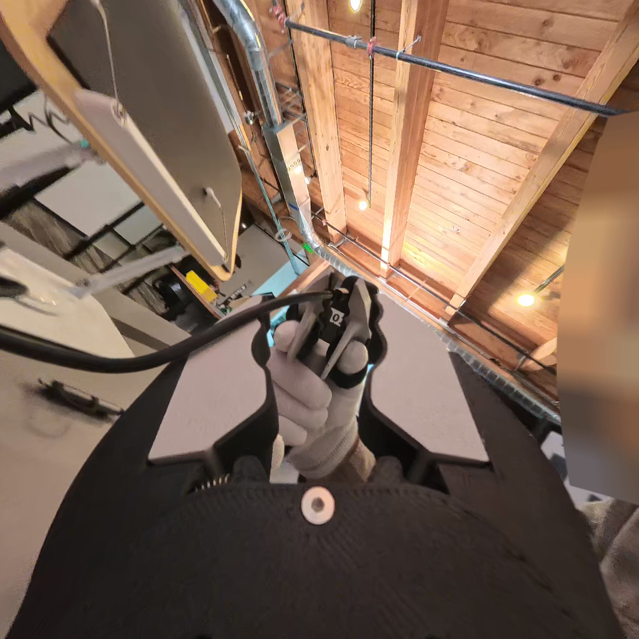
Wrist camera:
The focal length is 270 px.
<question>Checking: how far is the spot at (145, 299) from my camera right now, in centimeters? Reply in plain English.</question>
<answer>From the viewpoint of this photo, the spot at (145, 299) is 404.6 cm away.</answer>
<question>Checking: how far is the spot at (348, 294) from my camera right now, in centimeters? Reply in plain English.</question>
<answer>From the viewpoint of this photo, the spot at (348, 294) is 16.5 cm away.</answer>
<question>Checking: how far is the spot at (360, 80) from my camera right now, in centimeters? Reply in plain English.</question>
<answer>From the viewpoint of this photo, the spot at (360, 80) is 283.8 cm away.</answer>
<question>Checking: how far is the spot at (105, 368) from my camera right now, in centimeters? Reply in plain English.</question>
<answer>From the viewpoint of this photo, the spot at (105, 368) is 7.7 cm away.</answer>
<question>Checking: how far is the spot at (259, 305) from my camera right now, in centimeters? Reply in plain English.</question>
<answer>From the viewpoint of this photo, the spot at (259, 305) is 11.1 cm away.</answer>
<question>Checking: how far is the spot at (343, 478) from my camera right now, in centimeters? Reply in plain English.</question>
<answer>From the viewpoint of this photo, the spot at (343, 478) is 27.1 cm away.</answer>
